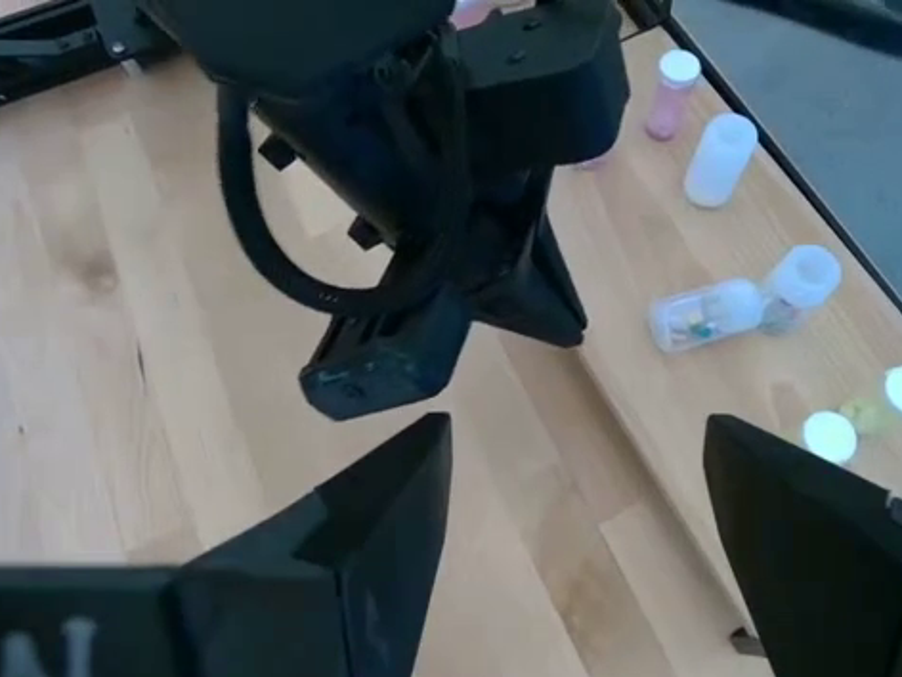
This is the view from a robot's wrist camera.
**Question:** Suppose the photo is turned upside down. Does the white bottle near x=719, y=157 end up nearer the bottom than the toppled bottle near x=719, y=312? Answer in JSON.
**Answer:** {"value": "yes"}

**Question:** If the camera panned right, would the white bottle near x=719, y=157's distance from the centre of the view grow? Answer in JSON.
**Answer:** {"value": "no"}

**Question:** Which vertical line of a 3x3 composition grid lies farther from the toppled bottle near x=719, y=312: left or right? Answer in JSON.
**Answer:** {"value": "left"}

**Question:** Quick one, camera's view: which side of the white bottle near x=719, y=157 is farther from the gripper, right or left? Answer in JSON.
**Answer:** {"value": "right"}

